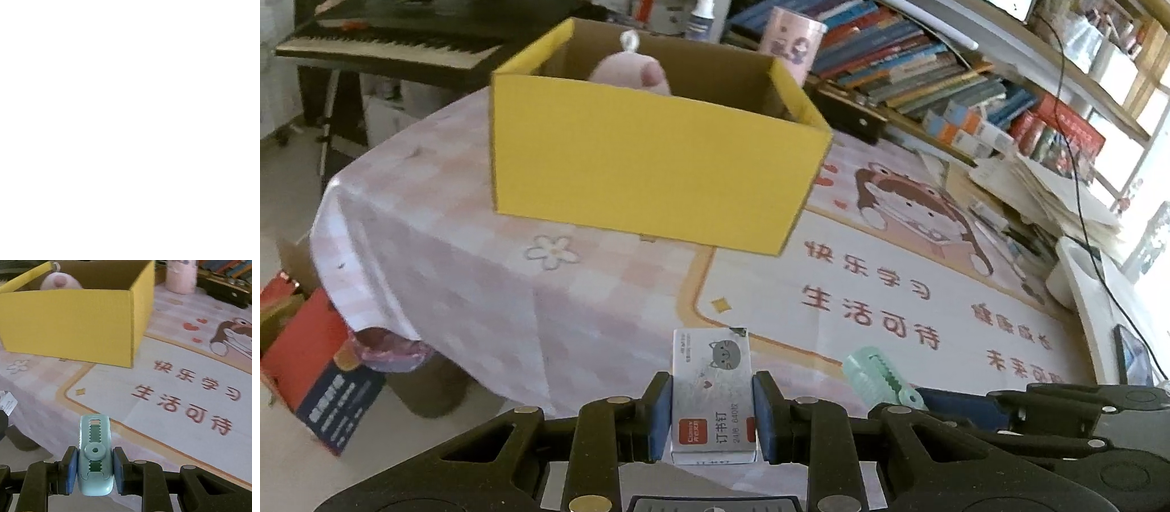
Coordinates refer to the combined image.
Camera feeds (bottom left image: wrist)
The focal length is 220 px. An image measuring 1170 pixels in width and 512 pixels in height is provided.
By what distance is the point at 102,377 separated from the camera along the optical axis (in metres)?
0.32

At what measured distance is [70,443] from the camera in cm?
29.5

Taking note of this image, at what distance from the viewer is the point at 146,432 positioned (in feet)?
0.83

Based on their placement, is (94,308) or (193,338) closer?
(94,308)

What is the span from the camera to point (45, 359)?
35.4 centimetres

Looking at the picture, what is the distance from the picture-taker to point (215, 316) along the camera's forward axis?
1.584 feet

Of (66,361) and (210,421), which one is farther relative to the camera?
(66,361)

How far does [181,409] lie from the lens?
0.28m

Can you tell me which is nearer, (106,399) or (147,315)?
(106,399)

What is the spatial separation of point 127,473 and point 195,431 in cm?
17.6

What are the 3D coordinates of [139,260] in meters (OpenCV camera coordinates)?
(0.036, -0.252, 0.404)

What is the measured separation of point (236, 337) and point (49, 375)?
0.36 m

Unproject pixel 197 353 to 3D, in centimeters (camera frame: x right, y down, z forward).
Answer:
(12.2, -5.5, 36.6)

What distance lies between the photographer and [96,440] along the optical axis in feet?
0.45

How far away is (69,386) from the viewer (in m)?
0.31

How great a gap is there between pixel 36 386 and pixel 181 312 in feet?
1.17

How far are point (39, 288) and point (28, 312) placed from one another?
0.17m
